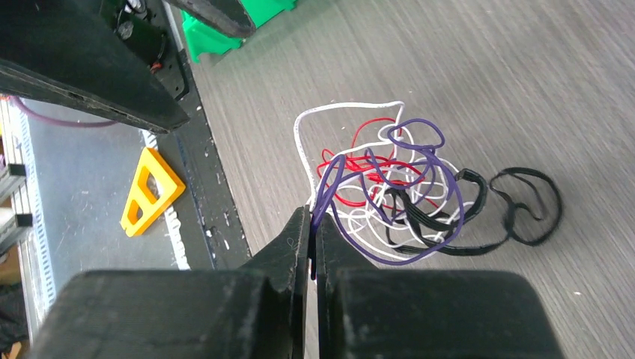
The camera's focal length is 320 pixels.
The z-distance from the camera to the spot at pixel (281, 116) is 39.3 cm.
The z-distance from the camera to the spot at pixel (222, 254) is 42.2 cm.
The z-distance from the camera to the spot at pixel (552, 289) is 25.9 cm.
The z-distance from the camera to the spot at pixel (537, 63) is 27.3 cm.
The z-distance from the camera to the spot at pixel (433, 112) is 31.1 cm.
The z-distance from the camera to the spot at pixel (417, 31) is 32.3 cm.
